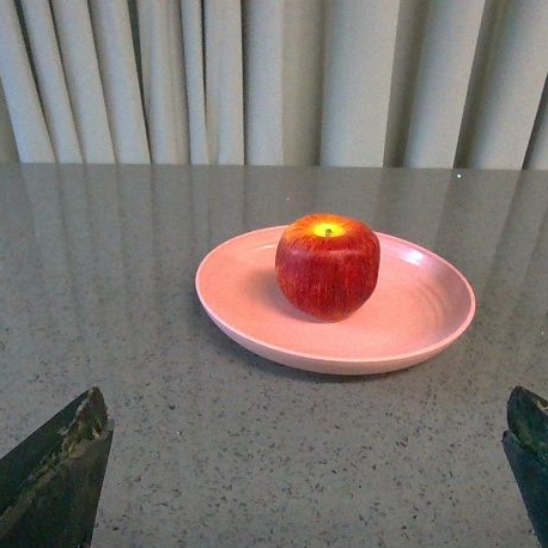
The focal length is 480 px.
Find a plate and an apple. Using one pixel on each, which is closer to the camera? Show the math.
Plate: pixel (414, 318), depth ≈ 34.0 cm
Apple: pixel (327, 267), depth ≈ 30.0 cm
Depths: 30.0 < 34.0
Closer to the camera: apple
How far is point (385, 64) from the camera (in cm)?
64.6
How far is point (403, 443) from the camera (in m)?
0.244
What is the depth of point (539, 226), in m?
0.527
